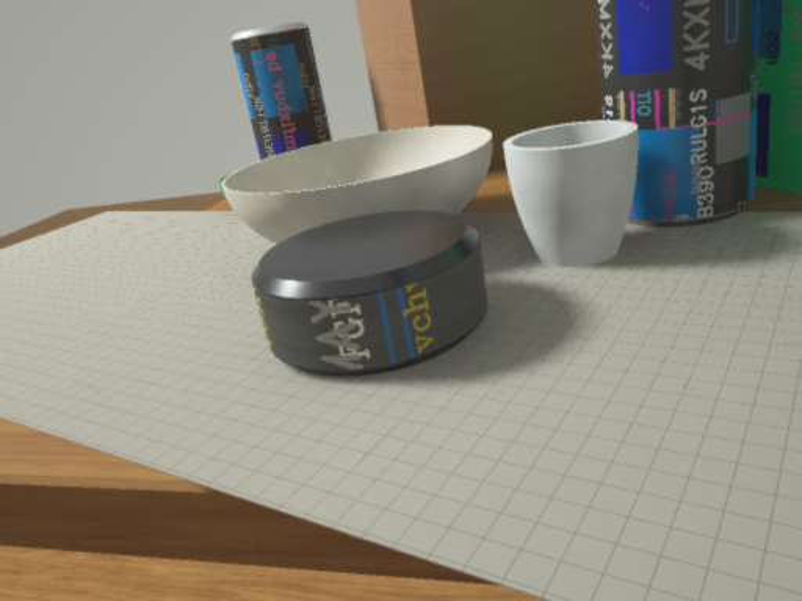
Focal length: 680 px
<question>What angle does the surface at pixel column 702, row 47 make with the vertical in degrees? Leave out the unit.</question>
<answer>0</answer>
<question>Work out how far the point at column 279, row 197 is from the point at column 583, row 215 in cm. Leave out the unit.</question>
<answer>13.0</answer>
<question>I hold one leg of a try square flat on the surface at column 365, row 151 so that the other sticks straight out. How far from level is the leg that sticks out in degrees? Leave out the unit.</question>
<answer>15</answer>
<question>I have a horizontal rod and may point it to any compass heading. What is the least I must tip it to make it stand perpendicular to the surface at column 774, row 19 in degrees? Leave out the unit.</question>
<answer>0</answer>
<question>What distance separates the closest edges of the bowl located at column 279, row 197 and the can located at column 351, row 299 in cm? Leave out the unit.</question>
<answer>0.7</answer>
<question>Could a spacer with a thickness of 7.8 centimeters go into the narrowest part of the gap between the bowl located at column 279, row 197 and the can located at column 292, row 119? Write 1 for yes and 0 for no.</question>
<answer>1</answer>
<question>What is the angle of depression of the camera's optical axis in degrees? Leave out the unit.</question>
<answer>22</answer>
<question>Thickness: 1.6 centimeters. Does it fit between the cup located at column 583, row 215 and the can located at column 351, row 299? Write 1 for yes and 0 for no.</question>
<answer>1</answer>
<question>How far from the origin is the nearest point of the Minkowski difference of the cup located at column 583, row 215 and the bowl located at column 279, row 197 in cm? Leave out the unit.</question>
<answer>2.1</answer>
